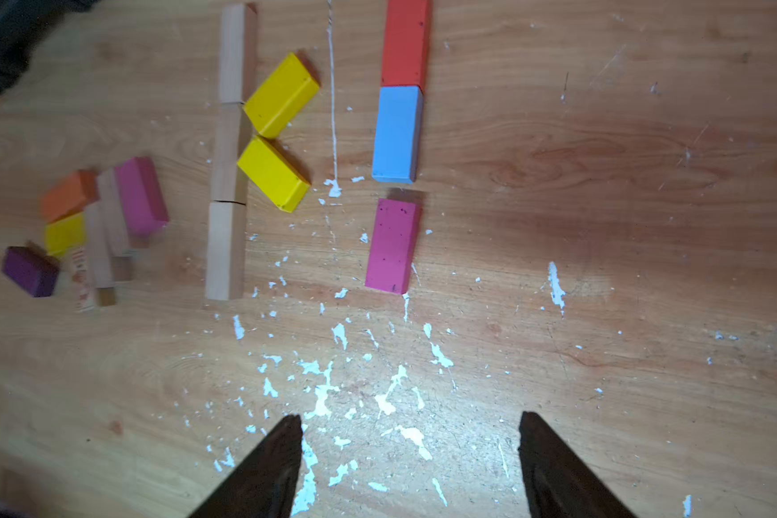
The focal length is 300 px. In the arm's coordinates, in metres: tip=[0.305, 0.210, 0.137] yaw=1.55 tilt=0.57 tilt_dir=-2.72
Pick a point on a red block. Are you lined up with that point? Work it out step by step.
Red block: at (407, 19)
Spot straight below the gripper: (459, 345)
Gap right in the image ≈ -0.034 m
Gap up in the image ≈ 0.215 m
Image right, in the arm's axes = (cos(yaw), sin(yaw)) = (cos(1.55), sin(1.55)) = (0.021, 1.000)
Image up, in the arm's axes = (-sin(yaw), cos(yaw)) = (-1.000, 0.021)
Move = gap right * image right + gap up * image up = -0.034 * (0.021, 1.000) + 0.215 * (-1.000, 0.021) = (-0.216, -0.029) m
New position = tip + move = (0.305, 0.210) + (-0.216, -0.029) = (0.089, 0.181) m
Length of the move = sqrt((-0.216)^2 + (-0.029)^2) = 0.218 m
Lined up (within 0.02 m)? 0.218 >= 0.02, so no
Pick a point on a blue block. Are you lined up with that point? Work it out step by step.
Blue block: at (401, 101)
Spot straight below the gripper: (459, 345)
Gap right in the image ≈ -0.038 m
Gap up in the image ≈ 0.161 m
Image right, in the arm's axes = (cos(yaw), sin(yaw)) = (cos(1.55), sin(1.55)) = (0.021, 1.000)
Image up, in the arm's axes = (-sin(yaw), cos(yaw)) = (-1.000, 0.021)
Move = gap right * image right + gap up * image up = -0.038 * (0.021, 1.000) + 0.161 * (-1.000, 0.021) = (-0.162, -0.035) m
New position = tip + move = (0.305, 0.210) + (-0.162, -0.035) = (0.143, 0.175) m
Length of the move = sqrt((-0.162)^2 + (-0.035)^2) = 0.166 m
Lined up (within 0.02 m)? 0.166 >= 0.02, so no
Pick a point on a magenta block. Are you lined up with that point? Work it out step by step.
Magenta block: at (395, 225)
Spot straight below the gripper: (459, 345)
Gap right in the image ≈ -0.043 m
Gap up in the image ≈ 0.079 m
Image right, in the arm's axes = (cos(yaw), sin(yaw)) = (cos(1.55), sin(1.55)) = (0.021, 1.000)
Image up, in the arm's axes = (-sin(yaw), cos(yaw)) = (-1.000, 0.021)
Move = gap right * image right + gap up * image up = -0.043 * (0.021, 1.000) + 0.079 * (-1.000, 0.021) = (-0.080, -0.041) m
New position = tip + move = (0.305, 0.210) + (-0.080, -0.041) = (0.225, 0.169) m
Length of the move = sqrt((-0.080)^2 + (-0.041)^2) = 0.090 m
Lined up (within 0.02 m)? 0.090 >= 0.02, so no
